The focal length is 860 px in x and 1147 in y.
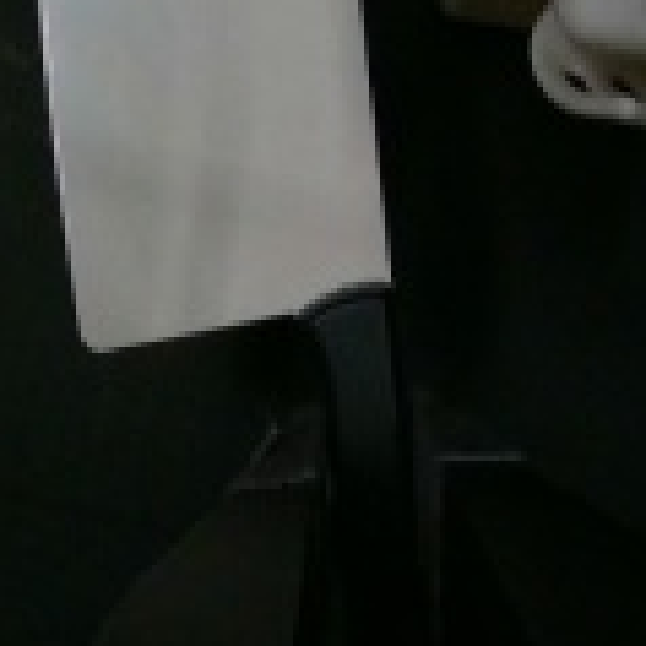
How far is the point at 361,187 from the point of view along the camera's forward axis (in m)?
0.122

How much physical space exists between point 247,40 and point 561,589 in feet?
0.232

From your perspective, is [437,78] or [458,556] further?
[437,78]

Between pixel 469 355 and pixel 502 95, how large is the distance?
0.047 meters

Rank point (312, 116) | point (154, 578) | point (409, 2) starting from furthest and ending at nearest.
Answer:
point (409, 2) > point (312, 116) > point (154, 578)

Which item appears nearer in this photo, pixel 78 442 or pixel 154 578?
pixel 154 578

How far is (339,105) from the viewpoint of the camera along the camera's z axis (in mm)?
122

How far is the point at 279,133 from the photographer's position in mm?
122

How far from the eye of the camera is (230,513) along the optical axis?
0.344 ft

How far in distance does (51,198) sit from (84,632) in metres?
0.079

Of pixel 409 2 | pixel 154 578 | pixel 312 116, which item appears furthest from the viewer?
pixel 409 2

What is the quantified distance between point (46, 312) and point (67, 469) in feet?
0.094

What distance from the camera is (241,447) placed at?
0.672 feet

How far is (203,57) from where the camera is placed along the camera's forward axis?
0.122 meters

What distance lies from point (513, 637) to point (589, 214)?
0.135 meters

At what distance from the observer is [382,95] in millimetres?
201

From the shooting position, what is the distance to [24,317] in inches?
7.92

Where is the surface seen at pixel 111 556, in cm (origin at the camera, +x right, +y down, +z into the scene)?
(-5.1, 4.3, 20.6)

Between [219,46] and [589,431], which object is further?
[589,431]

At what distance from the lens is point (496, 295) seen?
20.5cm

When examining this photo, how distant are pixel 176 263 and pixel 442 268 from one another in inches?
3.71

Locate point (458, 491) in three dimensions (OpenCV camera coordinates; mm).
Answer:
(17, 16, 108)

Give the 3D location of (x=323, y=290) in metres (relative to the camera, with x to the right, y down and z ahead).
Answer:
(0.000, -0.003, 0.123)
